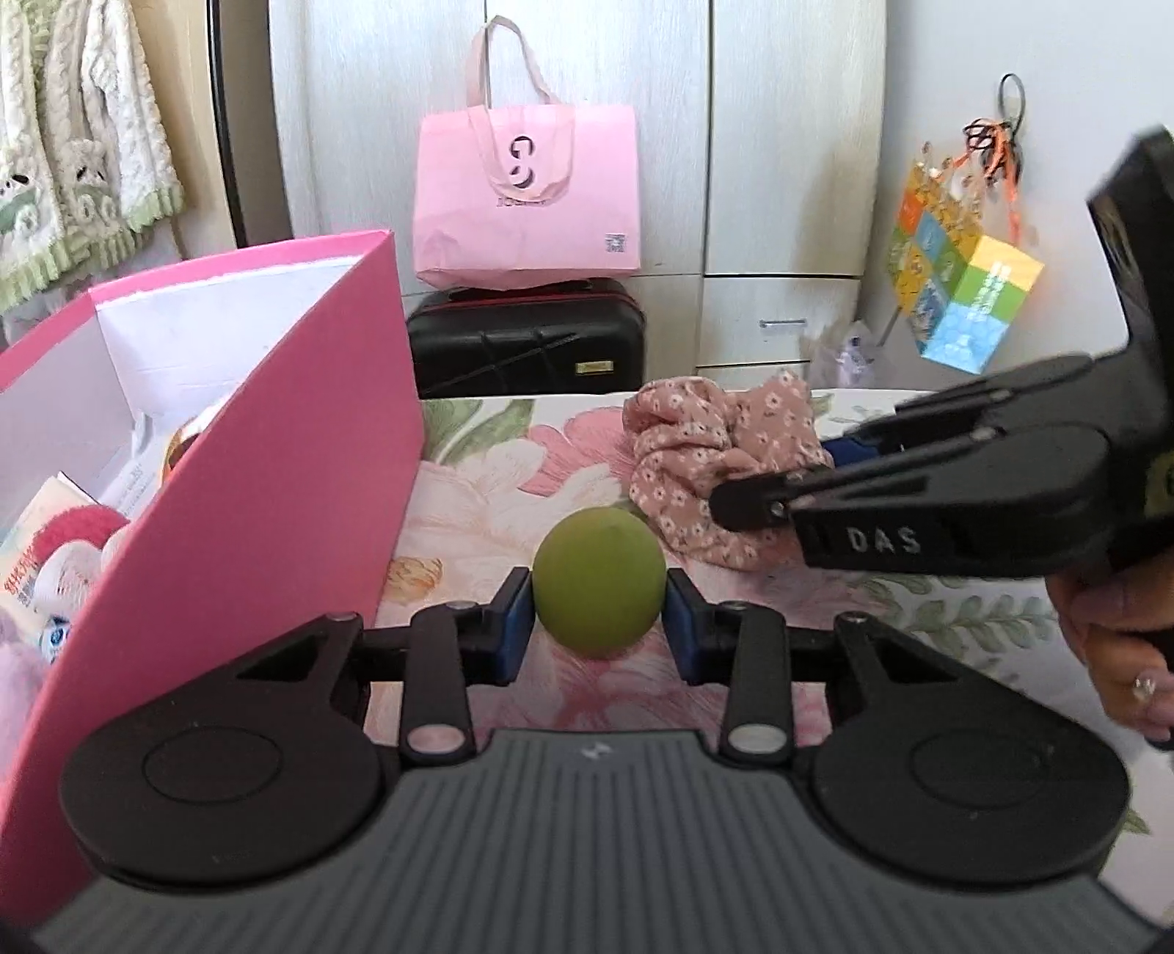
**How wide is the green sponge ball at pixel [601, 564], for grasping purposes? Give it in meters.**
0.034 m

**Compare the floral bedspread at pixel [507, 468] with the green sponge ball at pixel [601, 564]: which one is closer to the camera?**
the green sponge ball

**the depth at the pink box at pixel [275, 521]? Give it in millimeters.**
115 mm

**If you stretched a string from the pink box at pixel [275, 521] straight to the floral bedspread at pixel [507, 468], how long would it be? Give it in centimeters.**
14.6 cm

